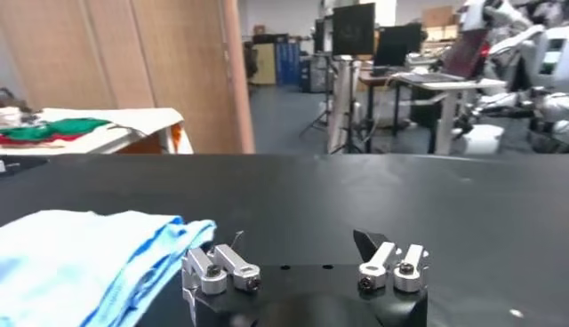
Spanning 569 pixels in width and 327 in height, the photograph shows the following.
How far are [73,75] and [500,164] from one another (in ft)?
7.939

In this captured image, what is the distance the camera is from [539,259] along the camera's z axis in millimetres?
311

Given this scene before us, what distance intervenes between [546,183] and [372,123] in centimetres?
190.1

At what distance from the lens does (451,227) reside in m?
0.370

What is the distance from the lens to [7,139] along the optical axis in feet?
2.682

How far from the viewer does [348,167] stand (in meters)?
0.554

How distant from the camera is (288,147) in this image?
317.8 centimetres

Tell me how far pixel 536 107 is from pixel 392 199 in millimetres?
1152

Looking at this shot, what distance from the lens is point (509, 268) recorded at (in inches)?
11.85

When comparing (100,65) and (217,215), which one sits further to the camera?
(100,65)

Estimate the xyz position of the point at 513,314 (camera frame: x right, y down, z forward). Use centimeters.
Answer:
(19.9, 12.8, 25.4)

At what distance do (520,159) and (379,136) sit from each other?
9.354 feet

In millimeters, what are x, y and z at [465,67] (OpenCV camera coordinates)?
(908, -513, 1468)

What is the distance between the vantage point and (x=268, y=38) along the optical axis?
624.5 cm

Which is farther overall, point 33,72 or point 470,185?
point 33,72

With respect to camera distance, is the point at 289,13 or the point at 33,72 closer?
the point at 33,72

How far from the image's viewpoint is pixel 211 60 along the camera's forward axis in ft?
6.091

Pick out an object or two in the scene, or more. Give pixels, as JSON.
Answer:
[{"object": "shirt", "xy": [89, 257]}]
